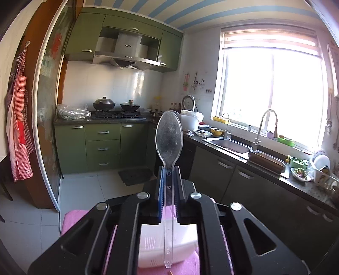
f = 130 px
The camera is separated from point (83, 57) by 123.4 centimetres.
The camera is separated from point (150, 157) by 182.2 centimetres.
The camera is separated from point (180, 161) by 129.2 centimetres.
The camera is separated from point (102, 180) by 151.2 centimetres.
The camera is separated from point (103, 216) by 5.7 centimetres.
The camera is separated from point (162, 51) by 167.6 centimetres.
